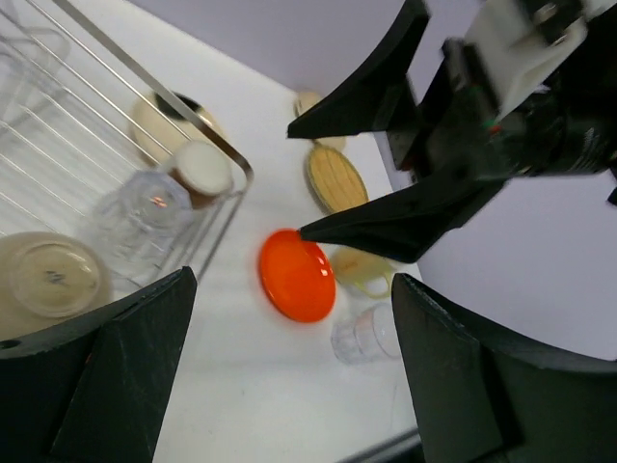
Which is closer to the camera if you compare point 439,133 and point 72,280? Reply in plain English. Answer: Closer: point 439,133
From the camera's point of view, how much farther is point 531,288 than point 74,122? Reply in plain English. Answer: It's 13.2 in farther away.
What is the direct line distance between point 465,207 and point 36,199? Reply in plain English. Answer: Somewhere around 15.5 in.
